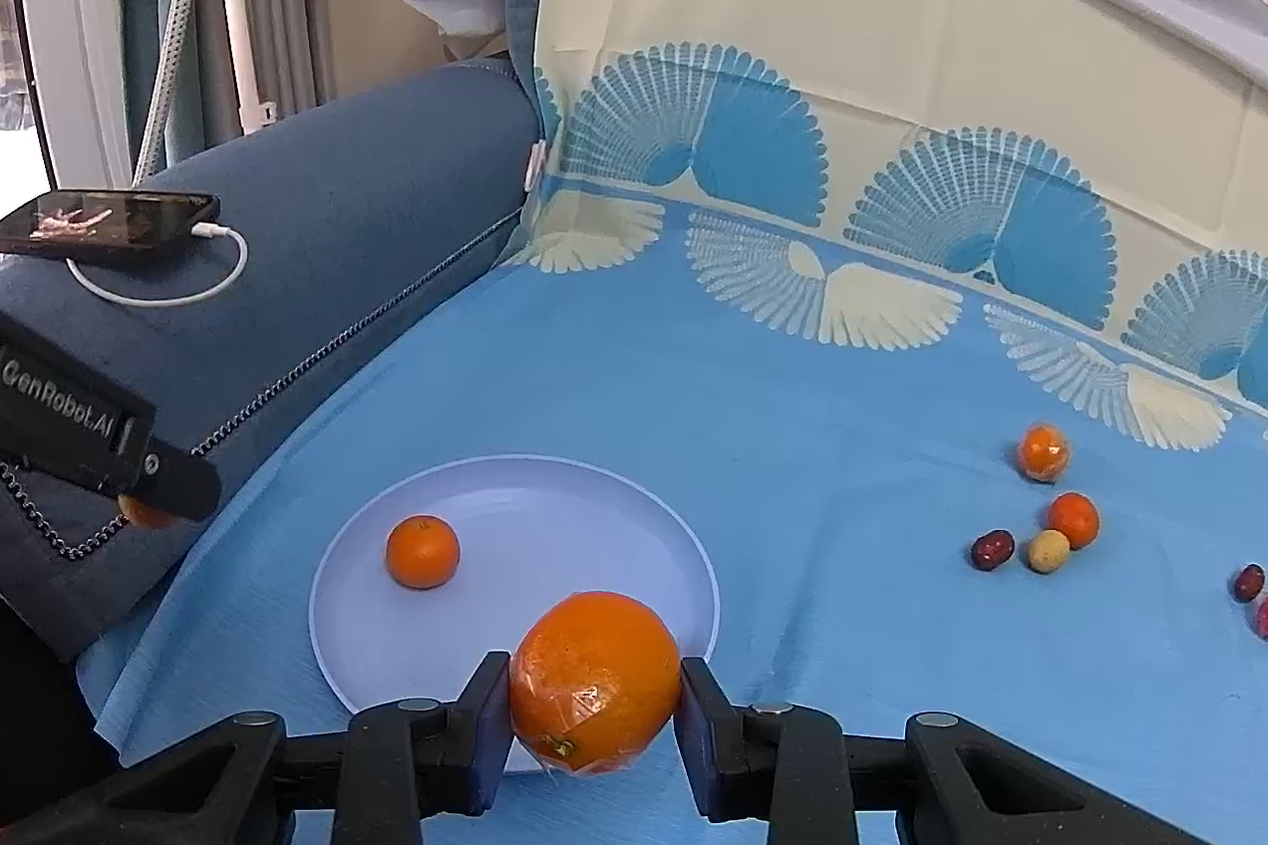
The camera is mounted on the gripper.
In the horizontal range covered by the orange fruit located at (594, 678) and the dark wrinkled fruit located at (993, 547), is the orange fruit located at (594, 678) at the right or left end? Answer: Left
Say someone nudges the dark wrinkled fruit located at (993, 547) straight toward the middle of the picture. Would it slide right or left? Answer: Left
